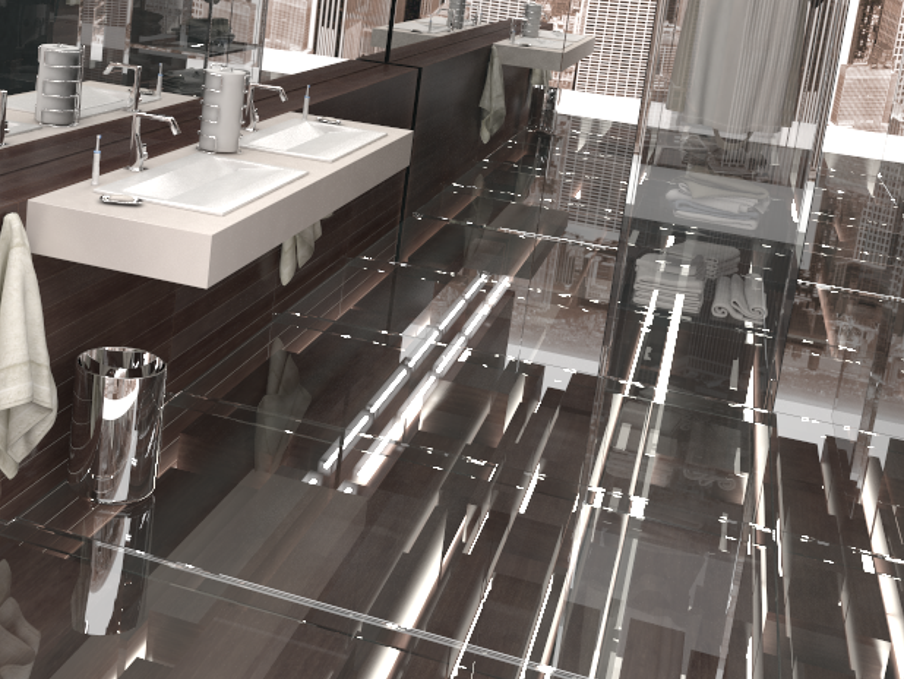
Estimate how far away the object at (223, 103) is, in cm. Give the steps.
Opposite edges: (227, 66), (217, 152)
Actual span ≈ 26.8 cm
Span in pixels = √((227 - 217)² + (152 - 66)²) = 87 px
Focal length ≈ 1300 px
Depth = focal length · actual span / span in pixels = 1300 · 26.8 / 87 = 400.5 cm
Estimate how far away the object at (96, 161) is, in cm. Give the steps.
Opposite edges: (98, 135), (94, 187)
Actual span ≈ 13.4 cm
Span in pixels = √((98 - 94)² + (187 - 135)²) = 52 px
Depth = focal length · actual span / span in pixels = 1300 · 13.4 / 52 = 335.0 cm
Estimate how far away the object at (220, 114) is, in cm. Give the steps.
Opposite edges: (228, 65), (219, 153)
Actual span ≈ 27.2 cm
Span in pixels = √((228 - 219)² + (153 - 65)²) = 88 px
Depth = focal length · actual span / span in pixels = 1300 · 27.2 / 88 = 401.8 cm
